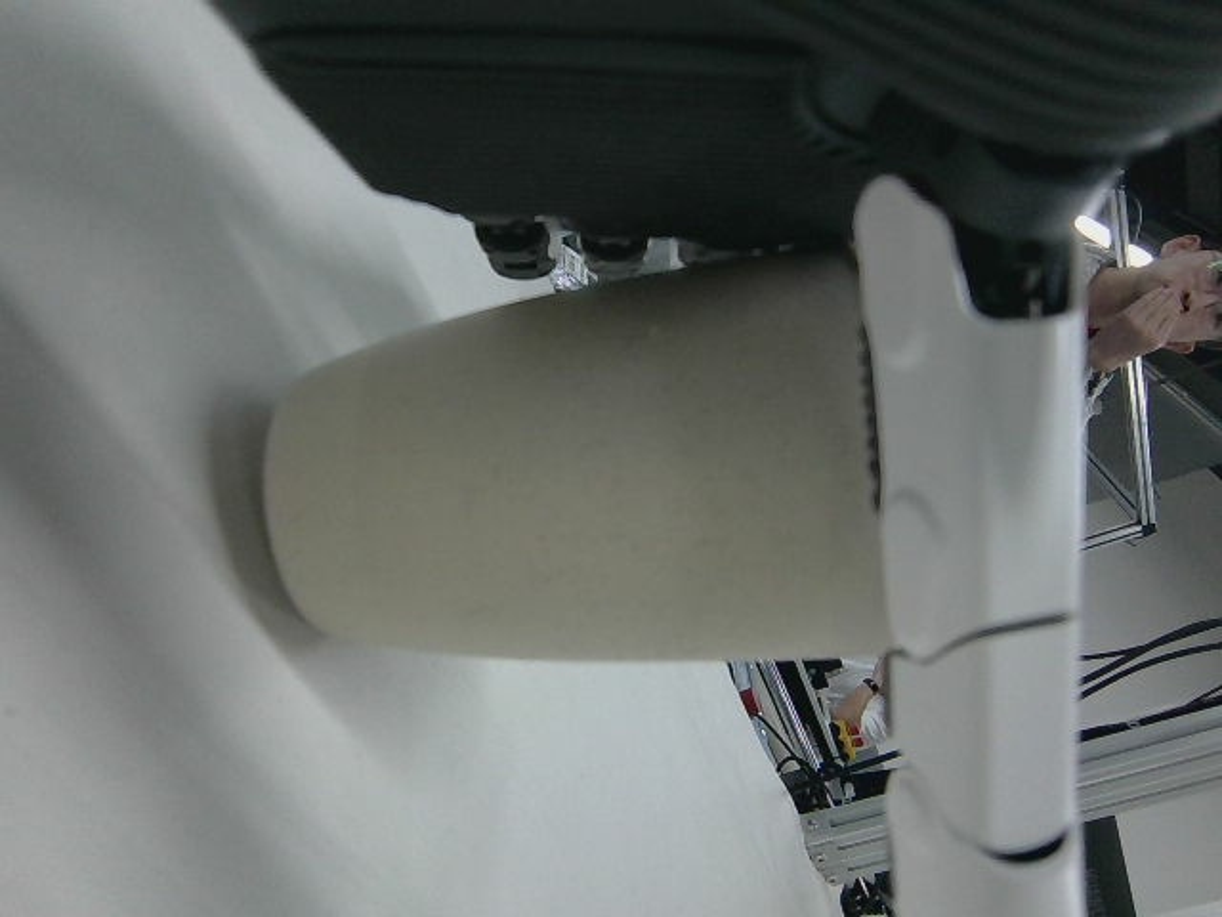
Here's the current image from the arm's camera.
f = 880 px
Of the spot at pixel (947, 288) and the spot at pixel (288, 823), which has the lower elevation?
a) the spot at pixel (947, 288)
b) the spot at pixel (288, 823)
b) the spot at pixel (288, 823)
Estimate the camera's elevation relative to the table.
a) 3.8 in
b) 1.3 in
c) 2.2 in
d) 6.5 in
a) 3.8 in
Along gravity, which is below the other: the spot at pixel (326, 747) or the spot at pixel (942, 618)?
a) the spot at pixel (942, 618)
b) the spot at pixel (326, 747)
b) the spot at pixel (326, 747)
